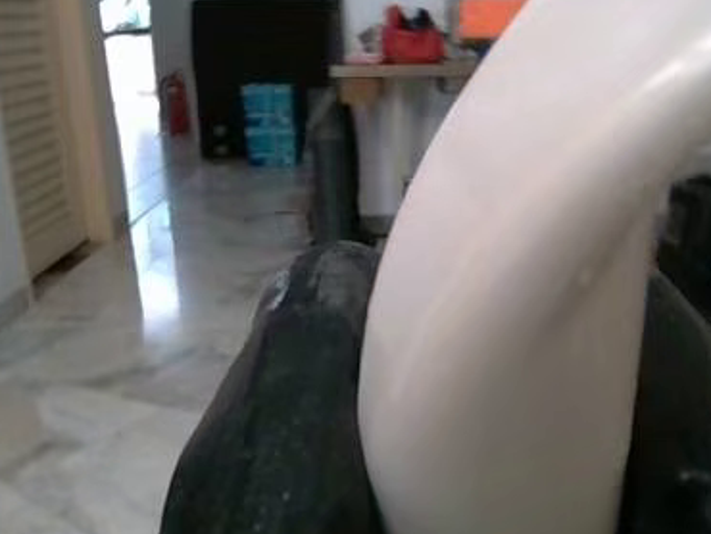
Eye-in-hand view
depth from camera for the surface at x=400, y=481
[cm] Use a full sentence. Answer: The range from the camera to the surface at x=400, y=481 is 5.8 cm.
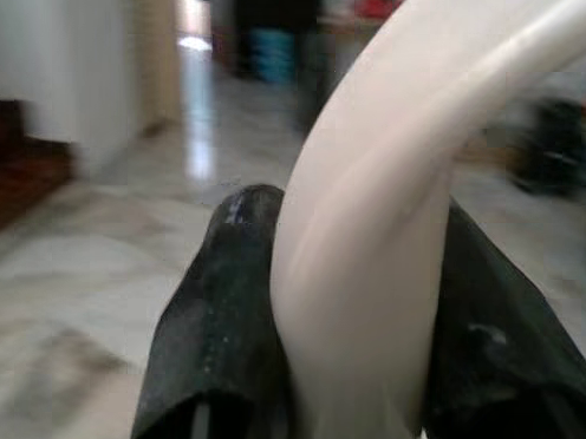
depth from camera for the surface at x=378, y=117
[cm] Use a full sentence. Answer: The range from the camera to the surface at x=378, y=117 is 6.7 cm.
